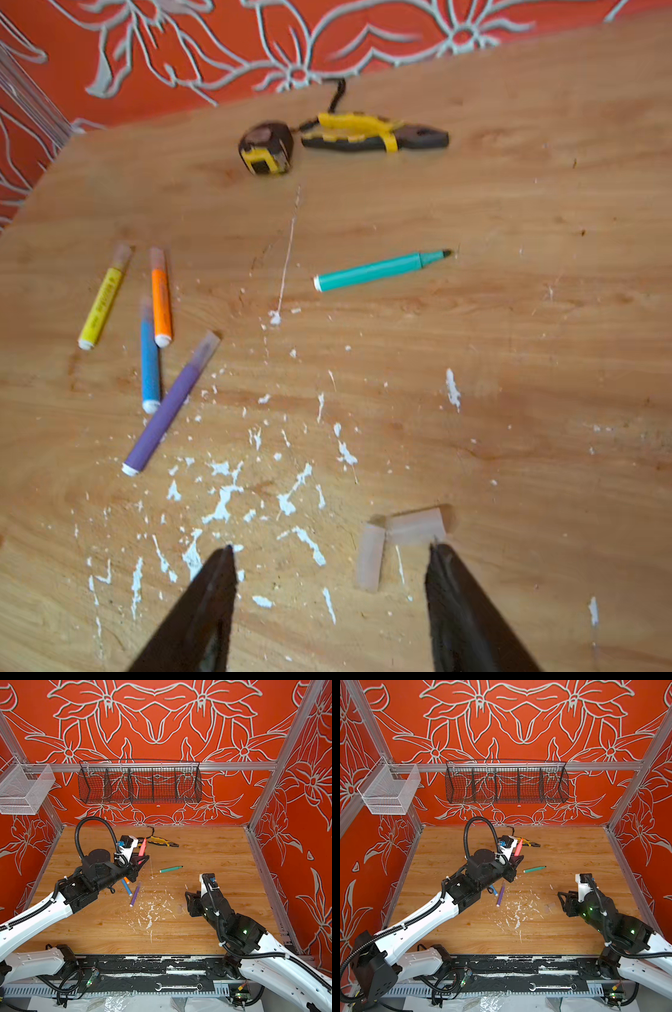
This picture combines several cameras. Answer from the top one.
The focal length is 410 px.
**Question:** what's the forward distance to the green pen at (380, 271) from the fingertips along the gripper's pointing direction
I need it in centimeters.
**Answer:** 28.6 cm

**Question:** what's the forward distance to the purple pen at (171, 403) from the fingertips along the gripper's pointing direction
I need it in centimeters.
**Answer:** 24.0 cm

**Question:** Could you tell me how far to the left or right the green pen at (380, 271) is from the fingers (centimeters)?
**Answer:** 4.8 cm right

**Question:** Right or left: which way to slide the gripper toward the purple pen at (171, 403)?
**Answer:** left

